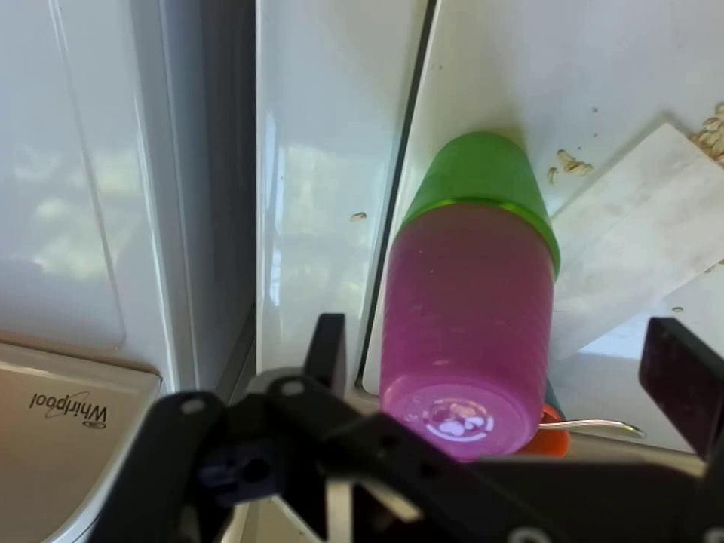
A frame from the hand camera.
Query: Along the viewing direction, how far away is the point at (575, 258)? Measure in centimetres.
Result: 34 centimeters.
Query: Estimate how far the green cup at (478, 167) lies from the point at (159, 282) in the physical scene. Measure in centimetres.
Result: 26 centimeters.
Query: Is the green cup at (478, 167) nearer the camera than the point at (140, 170), or is it the reverse?
Result: The green cup at (478, 167).
Query: How far away from the viewer does the point at (135, 351) sit? Measure in centimetres.
Result: 47 centimeters.
